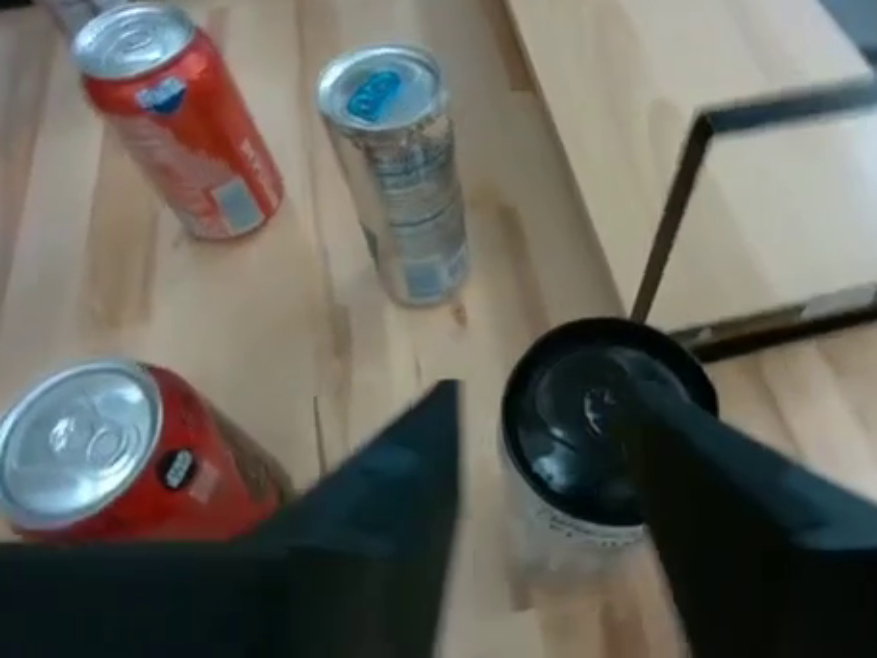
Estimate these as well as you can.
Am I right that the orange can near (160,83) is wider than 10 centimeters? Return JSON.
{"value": false}
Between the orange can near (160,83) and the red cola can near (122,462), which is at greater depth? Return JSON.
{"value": "orange can"}
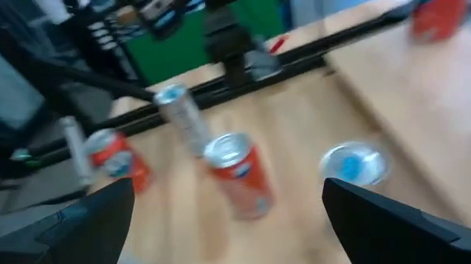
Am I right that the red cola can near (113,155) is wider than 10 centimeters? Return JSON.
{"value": false}
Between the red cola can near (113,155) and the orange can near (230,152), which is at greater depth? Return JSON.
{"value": "red cola can"}
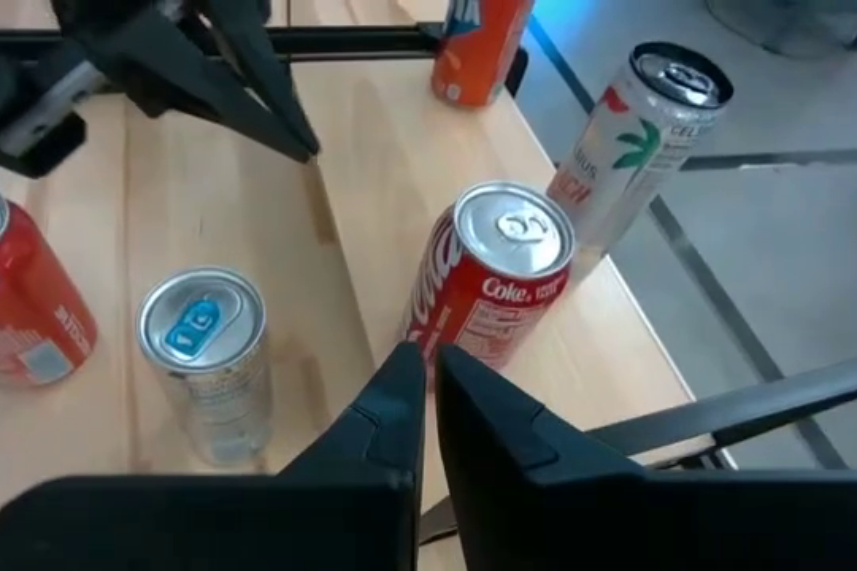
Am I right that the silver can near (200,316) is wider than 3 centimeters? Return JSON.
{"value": true}
